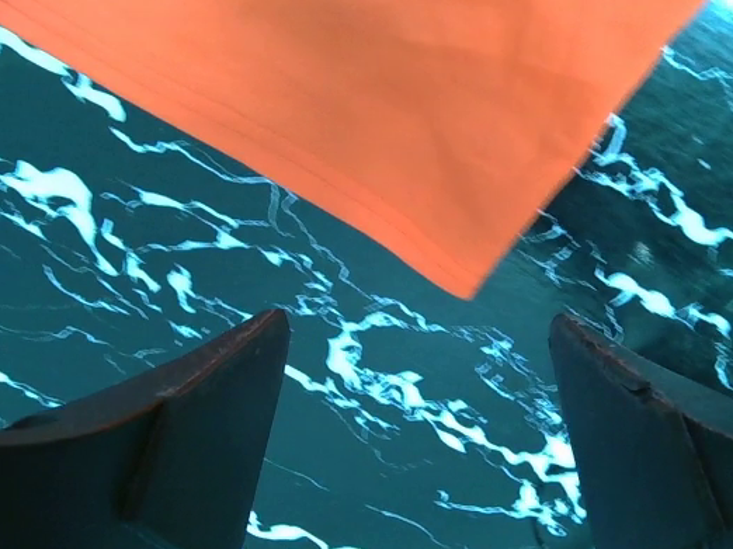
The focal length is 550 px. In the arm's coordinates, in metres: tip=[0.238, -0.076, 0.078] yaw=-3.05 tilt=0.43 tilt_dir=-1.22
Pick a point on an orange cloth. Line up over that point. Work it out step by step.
Orange cloth: at (419, 70)
Going straight down, the gripper lands at: (440, 238)
Offset right in the picture ≈ -0.009 m
Offset up in the picture ≈ 0.059 m
Picture right, in the arm's axes = (cos(yaw), sin(yaw)) = (cos(-3.05), sin(-3.05)) = (-0.996, -0.091)
Picture up, in the arm's axes = (-sin(yaw), cos(yaw)) = (0.091, -0.996)
Move = offset right × picture right + offset up × picture up = -0.009 × (-0.996, -0.091) + 0.059 × (0.091, -0.996) = (0.014, -0.058) m
Goal = tip + move = (0.238, -0.076) + (0.014, -0.058) = (0.252, -0.134) m
Distance to move = √(0.014² + (-0.058)²) = 0.060 m
Lined up before the move (within 0.02 m)? 0.060 ≥ 0.02, so no
